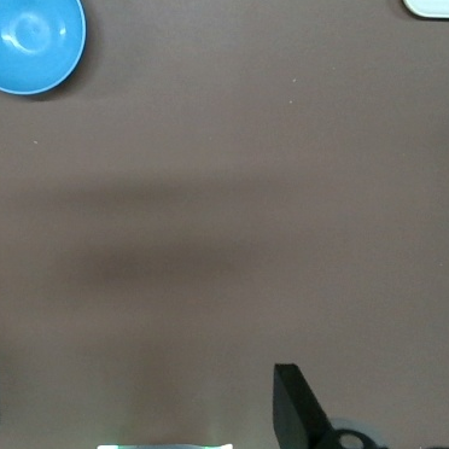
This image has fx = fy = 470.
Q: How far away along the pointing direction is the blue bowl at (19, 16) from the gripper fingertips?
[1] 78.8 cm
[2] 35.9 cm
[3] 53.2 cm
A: 2
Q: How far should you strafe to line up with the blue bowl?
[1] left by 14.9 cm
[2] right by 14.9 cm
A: 1
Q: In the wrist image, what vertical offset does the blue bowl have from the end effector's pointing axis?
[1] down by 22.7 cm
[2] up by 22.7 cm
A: 2
